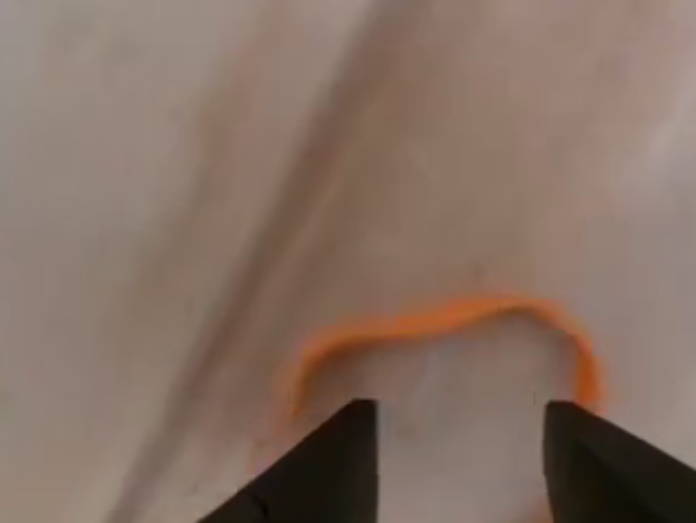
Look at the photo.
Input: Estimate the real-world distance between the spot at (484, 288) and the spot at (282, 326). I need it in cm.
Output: Roughly 3.1 centimeters.
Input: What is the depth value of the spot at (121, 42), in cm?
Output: Looks like 10.0 centimeters.
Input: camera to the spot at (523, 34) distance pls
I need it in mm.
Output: I'd say 102 millimeters.
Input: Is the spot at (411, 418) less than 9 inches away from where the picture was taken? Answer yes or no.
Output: Yes.
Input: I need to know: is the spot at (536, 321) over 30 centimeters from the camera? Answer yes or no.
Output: No.
